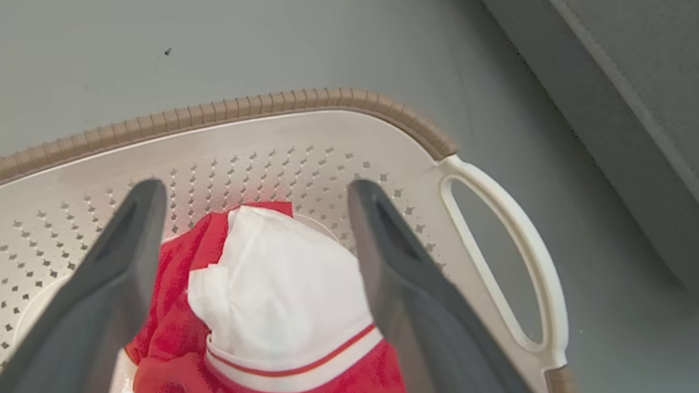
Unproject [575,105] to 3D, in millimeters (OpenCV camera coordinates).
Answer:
(194, -80, 447)

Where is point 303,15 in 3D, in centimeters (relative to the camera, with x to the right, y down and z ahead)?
(-4.6, -18.4, 47.9)

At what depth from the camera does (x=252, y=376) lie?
26.8 centimetres

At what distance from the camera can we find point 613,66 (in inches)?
15.23

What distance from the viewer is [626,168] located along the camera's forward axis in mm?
426

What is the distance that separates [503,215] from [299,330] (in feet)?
0.417

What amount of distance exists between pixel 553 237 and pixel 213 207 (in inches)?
12.41

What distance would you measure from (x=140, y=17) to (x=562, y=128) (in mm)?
434

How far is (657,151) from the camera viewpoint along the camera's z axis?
1.268 feet

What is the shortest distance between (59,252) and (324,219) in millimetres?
180

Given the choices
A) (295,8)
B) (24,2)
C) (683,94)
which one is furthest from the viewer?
(295,8)

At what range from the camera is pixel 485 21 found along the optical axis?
556 millimetres

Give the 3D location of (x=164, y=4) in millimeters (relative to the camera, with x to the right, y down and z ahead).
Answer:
(-174, -183, 432)

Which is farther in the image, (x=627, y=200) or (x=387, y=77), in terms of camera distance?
(x=387, y=77)

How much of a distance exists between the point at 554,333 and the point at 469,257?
55mm

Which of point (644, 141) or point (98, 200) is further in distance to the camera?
point (644, 141)

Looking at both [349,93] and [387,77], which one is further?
[387,77]

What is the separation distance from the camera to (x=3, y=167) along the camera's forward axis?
19.6 centimetres

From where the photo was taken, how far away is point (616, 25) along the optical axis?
0.374 m

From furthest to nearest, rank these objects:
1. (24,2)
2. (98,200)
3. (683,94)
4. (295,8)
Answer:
(295,8) > (24,2) > (683,94) > (98,200)

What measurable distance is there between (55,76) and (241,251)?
23.9 centimetres

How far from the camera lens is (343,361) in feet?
0.961

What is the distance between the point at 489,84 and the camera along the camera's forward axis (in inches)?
20.54
